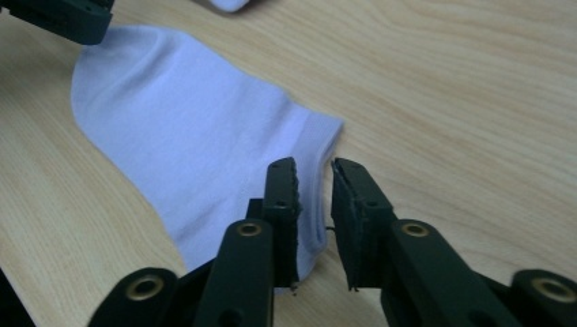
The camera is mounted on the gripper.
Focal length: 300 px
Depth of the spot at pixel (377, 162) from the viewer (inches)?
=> 5.3
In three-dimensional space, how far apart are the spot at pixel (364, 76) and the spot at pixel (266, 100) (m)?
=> 0.052
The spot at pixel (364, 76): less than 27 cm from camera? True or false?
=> true
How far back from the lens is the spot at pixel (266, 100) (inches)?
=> 5.9
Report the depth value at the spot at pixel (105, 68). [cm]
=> 17.5
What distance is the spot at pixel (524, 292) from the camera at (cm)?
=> 5.3
